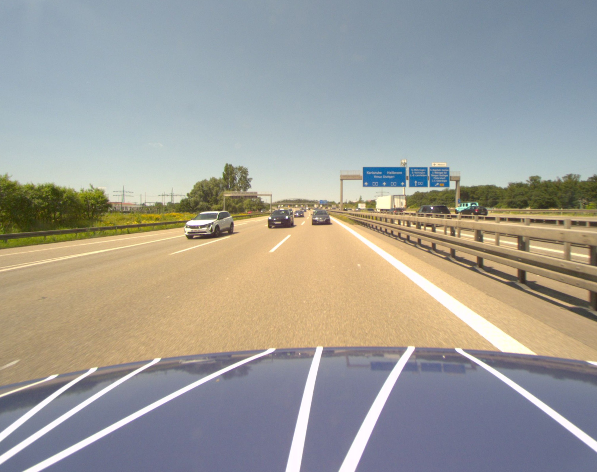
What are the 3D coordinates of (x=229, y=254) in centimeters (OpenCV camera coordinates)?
(-261, 68, 1092)

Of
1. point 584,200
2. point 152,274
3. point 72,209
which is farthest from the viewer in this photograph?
point 584,200

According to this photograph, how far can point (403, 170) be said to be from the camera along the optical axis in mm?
53131

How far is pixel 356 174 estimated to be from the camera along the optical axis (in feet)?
182

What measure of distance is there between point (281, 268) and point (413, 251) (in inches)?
205

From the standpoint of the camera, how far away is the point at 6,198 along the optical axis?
21.4 metres

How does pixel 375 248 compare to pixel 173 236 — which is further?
pixel 173 236

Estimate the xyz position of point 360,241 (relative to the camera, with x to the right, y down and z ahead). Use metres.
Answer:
(3.08, 0.26, 12.90)

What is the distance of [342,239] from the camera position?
14.1 m

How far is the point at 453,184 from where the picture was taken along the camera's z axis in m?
52.3

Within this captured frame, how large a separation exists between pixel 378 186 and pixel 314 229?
3682 centimetres

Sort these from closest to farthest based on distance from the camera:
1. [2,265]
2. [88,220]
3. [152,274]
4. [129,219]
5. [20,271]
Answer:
1. [152,274]
2. [20,271]
3. [2,265]
4. [88,220]
5. [129,219]

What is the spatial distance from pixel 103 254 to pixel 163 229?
17171mm

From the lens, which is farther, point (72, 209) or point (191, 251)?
point (72, 209)

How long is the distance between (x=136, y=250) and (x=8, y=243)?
9727mm

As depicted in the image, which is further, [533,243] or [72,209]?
[72,209]

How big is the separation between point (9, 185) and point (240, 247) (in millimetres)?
19550

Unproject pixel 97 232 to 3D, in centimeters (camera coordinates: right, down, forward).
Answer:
(-1569, -36, 2292)

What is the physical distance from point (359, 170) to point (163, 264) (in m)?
50.2

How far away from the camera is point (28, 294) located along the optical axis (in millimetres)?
6693

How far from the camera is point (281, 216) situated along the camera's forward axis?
78.6 ft

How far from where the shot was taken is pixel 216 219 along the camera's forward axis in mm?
18561

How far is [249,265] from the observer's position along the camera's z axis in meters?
8.58
